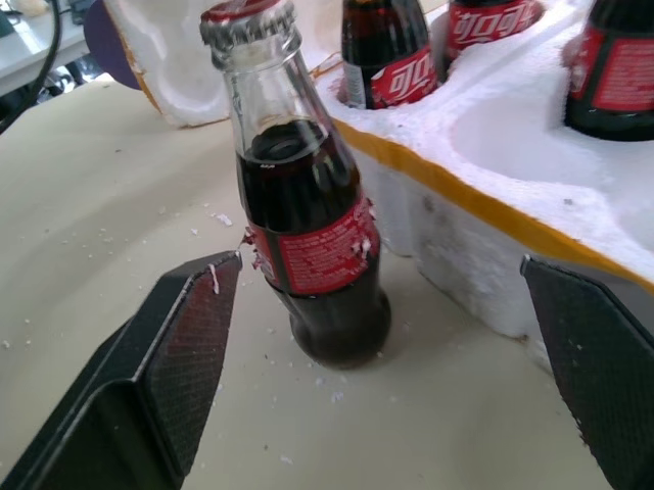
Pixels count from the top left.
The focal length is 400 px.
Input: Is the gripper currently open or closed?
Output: It is open.
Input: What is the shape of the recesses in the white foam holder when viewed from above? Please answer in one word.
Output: Round
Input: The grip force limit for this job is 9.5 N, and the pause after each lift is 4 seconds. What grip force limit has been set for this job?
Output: The grip force limit is 9.5 N.
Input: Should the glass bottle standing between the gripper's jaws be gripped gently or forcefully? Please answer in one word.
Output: Gently
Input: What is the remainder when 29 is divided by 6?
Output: The remainder is 5.
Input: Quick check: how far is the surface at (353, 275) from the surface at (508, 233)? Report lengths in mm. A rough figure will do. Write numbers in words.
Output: Sixty-two millimetres.
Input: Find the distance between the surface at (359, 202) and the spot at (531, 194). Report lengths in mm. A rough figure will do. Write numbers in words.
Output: Sixty-three millimetres.
